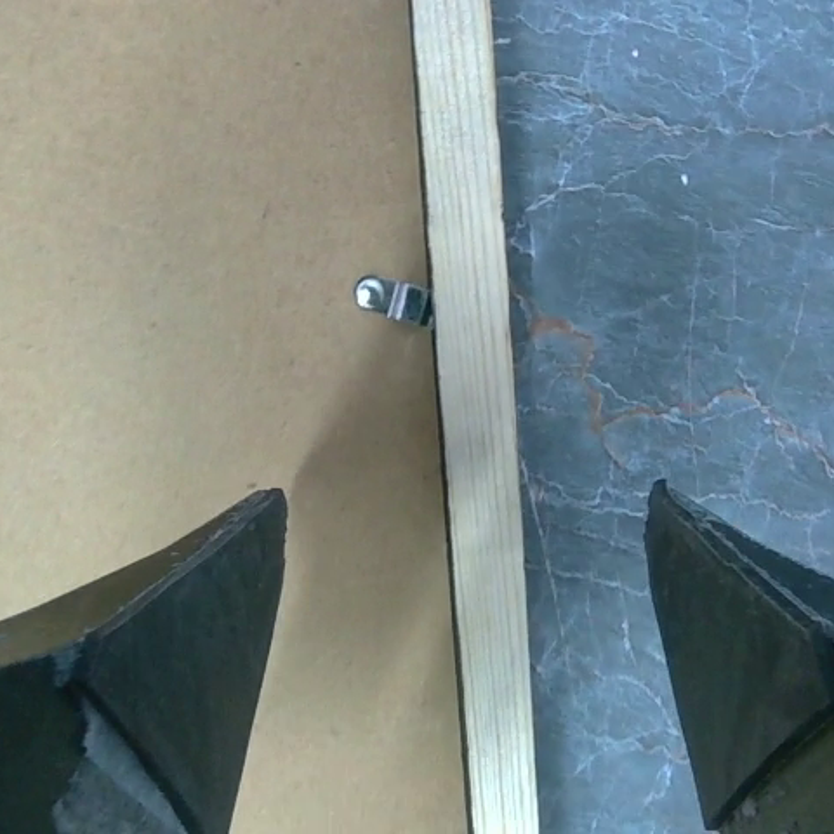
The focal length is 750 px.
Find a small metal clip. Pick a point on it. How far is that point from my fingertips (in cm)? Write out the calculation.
Where the fingertips would meet: pixel (464, 504), depth: about 15.0 cm
Small metal clip: pixel (397, 299), depth: about 16.1 cm
Forward = object depth - fingertip depth = 16.1 - 15.0 = 1.1 cm
Right of the fingertips: about -1.5 cm
Down from the fingertips: about -4.2 cm
Straight-line distance = sqrt(forward^2 + right^2 + down^2) = sqrt(1.1^2 + (-1.5)^2 + (-4.2)^2) = 4.6 cm
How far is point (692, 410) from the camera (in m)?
0.178
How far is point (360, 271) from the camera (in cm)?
16.2
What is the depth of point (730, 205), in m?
0.171
